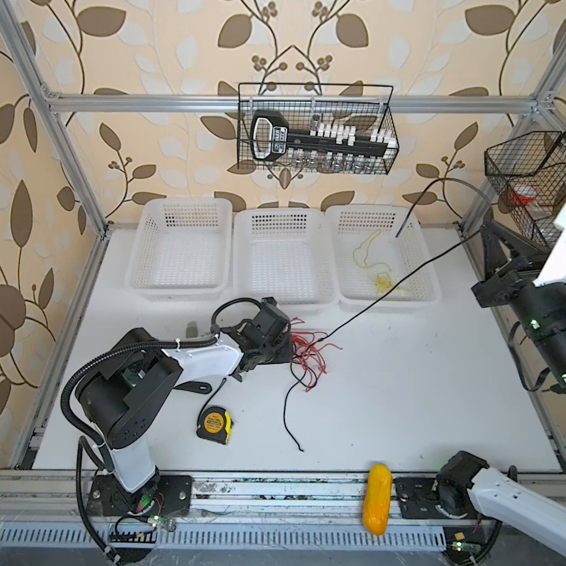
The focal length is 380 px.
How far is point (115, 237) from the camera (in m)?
1.219
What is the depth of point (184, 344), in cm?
55.9
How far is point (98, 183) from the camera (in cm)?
114.4
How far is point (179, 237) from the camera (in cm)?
120.3
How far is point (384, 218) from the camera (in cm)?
114.3
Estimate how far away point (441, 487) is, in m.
0.669
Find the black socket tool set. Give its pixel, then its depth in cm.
(272, 138), 85.6 cm
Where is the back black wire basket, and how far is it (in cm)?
(283, 128), 83.4 cm
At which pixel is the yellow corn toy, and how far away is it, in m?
(378, 486), 0.734 m
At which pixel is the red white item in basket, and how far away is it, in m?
(524, 195), 0.814 m
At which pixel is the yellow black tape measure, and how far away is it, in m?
(215, 424), 0.813 m
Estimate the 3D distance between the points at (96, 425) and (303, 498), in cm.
47.8
